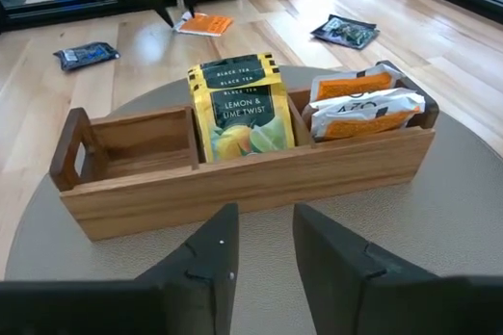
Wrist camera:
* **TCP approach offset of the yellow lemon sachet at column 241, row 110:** 0.128 m
